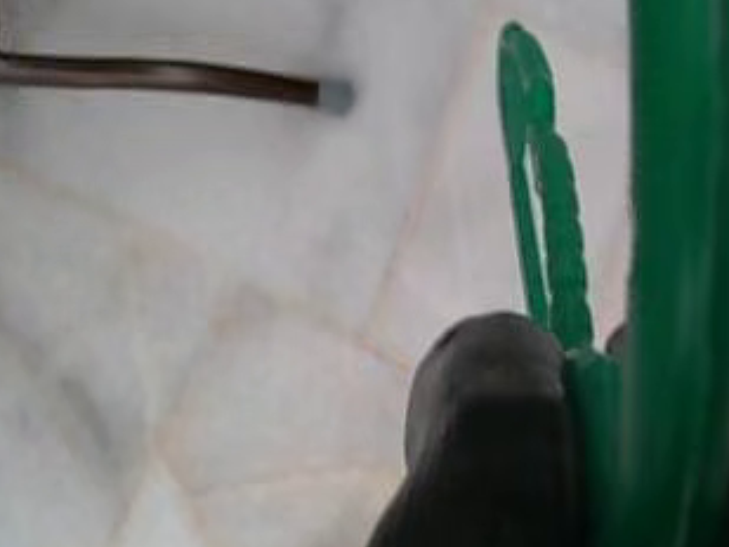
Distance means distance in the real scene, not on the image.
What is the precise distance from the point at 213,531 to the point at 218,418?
8.1 cm

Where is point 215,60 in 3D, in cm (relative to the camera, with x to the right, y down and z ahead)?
(-10.6, -15.6, 72.9)

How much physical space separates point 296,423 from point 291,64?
0.256 m

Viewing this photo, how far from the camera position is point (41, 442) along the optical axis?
761 mm

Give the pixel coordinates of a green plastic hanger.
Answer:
(687, 154)

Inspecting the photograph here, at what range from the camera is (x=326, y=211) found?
0.693 meters

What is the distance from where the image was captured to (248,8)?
28.50 inches

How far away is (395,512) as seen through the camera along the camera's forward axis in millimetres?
65

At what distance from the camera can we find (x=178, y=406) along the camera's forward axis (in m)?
0.724

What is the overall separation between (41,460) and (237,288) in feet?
0.665

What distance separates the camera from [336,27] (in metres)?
0.699

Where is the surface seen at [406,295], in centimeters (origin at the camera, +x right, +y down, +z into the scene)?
(3.0, 1.6, 67.1)

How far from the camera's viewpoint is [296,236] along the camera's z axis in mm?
700

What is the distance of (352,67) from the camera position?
0.693 metres

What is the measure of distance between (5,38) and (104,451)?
33.2 cm

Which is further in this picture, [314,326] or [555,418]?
[314,326]

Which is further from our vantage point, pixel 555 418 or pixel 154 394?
pixel 154 394
